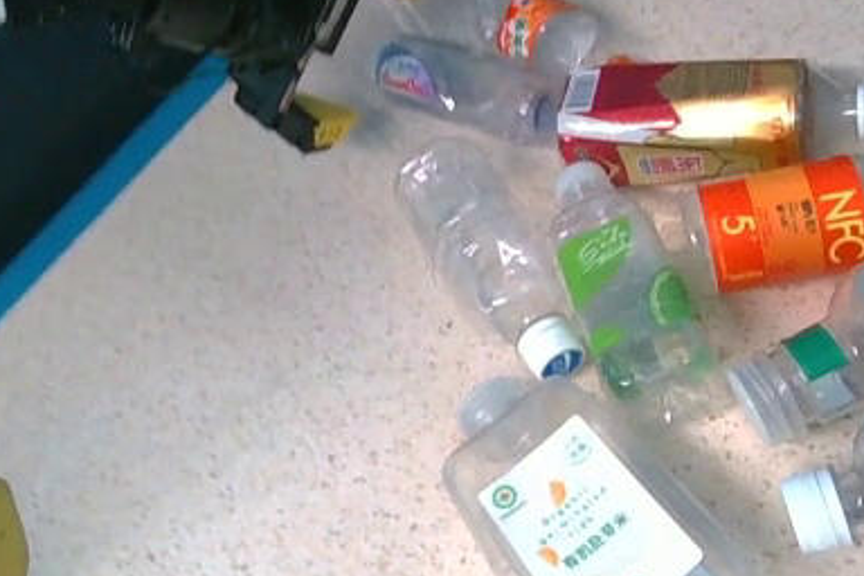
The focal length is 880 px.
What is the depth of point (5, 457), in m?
0.622
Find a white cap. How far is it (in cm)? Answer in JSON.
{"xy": [811, 493], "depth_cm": 34.9}
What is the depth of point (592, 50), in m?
0.599
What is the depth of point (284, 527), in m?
0.492
